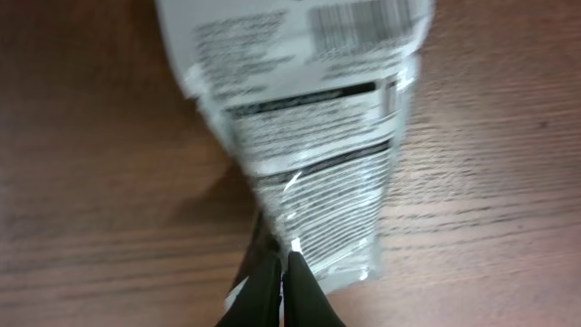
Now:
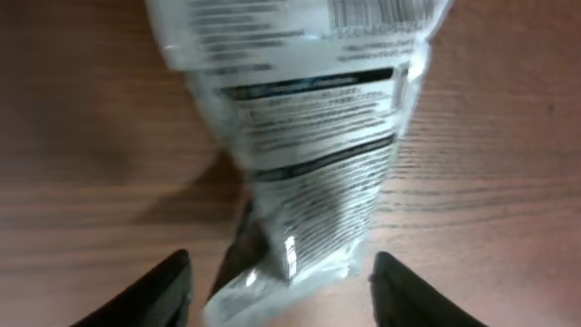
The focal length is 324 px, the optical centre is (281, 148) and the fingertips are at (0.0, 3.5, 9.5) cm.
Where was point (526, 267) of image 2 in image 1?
[565, 283]
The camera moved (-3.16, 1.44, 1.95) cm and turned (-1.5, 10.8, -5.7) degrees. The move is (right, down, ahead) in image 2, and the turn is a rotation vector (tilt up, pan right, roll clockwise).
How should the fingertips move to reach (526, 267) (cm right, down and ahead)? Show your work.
Match in image 1: (565, 283)
Lens distortion: small
Without the rotation = (565, 283) rotated by (1.5, -10.8, 5.7) degrees = (458, 278)
Disparity in x = 458 - 526 = -68 px
Pixels from centre = 458 - 281 = 177 px
Depth = (focal length * move right - pixels from centre * move ahead) / disparity = (324 * (-3.16) - 177 * 1.95) / (-68) = (-1023.84 - 345.15) / (-68) = -1368.99 / (-68) = 20.1 cm
Right of the camera ~ 15.5 cm
Down from the camera ~ 7.5 cm
From the fingertips = (right, down, depth) - fingertips = (15.5, 7.5, 20.1) - (0.0, 3.5, 9.5) = (15.5, 4.0, 10.6) cm
Between the fingers? no
